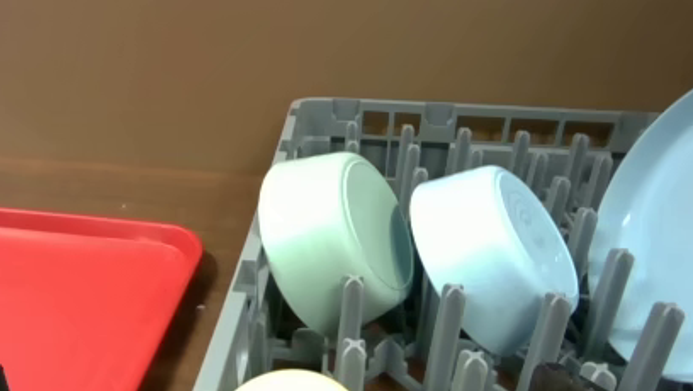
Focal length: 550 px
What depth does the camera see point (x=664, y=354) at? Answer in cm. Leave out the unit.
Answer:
31.1
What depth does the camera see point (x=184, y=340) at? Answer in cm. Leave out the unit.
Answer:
37.8
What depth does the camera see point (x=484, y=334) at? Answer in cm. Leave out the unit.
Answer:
32.3
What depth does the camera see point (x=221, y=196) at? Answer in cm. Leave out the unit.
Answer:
58.5
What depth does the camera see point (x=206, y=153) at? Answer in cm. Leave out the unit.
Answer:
63.3
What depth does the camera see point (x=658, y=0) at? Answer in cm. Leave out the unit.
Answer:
56.0
